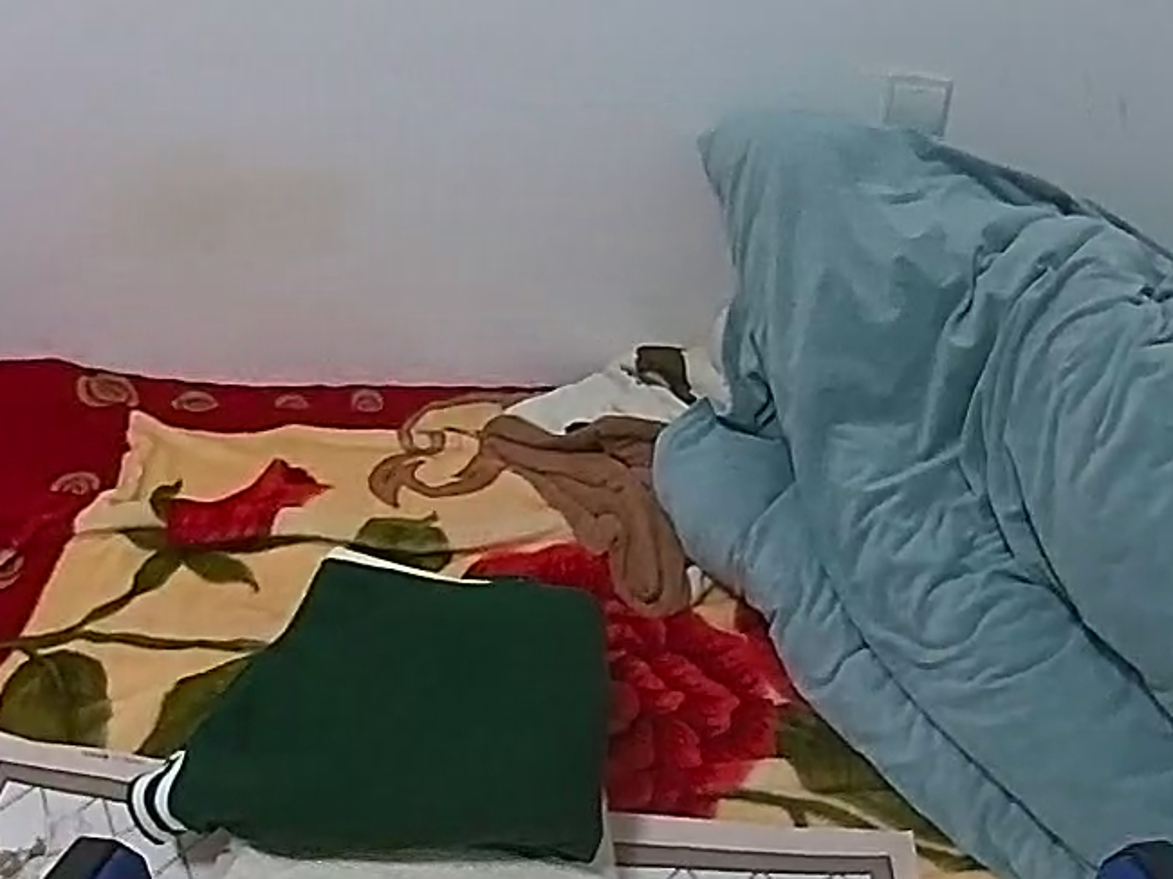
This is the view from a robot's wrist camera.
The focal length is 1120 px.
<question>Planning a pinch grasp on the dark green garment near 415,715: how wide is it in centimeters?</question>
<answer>I'd put it at 28.4 cm.</answer>
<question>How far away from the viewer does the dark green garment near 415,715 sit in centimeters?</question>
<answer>77.2 cm or so.</answer>
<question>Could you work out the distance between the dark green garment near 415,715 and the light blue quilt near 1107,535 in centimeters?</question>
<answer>Best guess: 52.0 cm.</answer>
